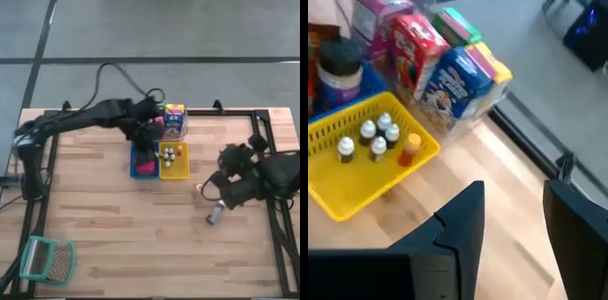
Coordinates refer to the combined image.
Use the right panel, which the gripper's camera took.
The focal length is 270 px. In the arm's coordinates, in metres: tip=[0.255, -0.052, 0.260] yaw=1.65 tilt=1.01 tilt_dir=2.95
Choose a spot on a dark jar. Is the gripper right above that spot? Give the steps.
Dark jar: at (340, 73)
Going straight down, the gripper lands at: (411, 284)
Offset right in the picture: about -0.132 m
Offset up in the picture: about 0.196 m
Picture right, in the arm's axes = (cos(yaw), sin(yaw)) = (cos(1.65), sin(1.65)) = (-0.079, 0.997)
Picture up, in the arm's axes = (-sin(yaw), cos(yaw)) = (-0.997, -0.079)
Move = offset right * picture right + offset up * picture up = -0.132 * (-0.079, 0.997) + 0.196 * (-0.997, -0.079) = (-0.185, -0.147) m
Goal = tip + move = (0.255, -0.052) + (-0.185, -0.147) = (0.070, -0.199) m
Length of the move = sqrt((-0.185)^2 + (-0.147)^2) = 0.236 m
Lined up (within 0.02 m)? 0.236 >= 0.02, so no
